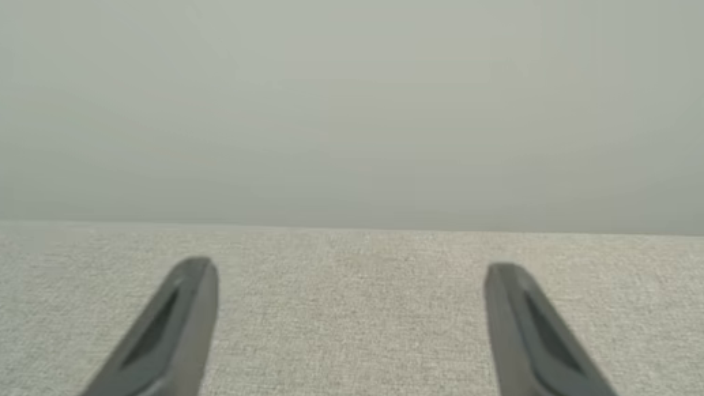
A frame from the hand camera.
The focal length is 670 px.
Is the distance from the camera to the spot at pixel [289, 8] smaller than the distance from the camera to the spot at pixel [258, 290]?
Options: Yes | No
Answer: No
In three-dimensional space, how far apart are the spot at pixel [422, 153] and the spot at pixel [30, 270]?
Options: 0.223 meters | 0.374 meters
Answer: 0.374 meters
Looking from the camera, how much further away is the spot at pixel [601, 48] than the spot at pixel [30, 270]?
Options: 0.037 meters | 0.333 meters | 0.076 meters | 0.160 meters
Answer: 0.160 meters
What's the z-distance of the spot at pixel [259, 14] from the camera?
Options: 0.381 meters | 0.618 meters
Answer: 0.618 meters
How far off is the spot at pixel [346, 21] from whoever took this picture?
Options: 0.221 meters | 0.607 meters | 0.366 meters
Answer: 0.607 meters
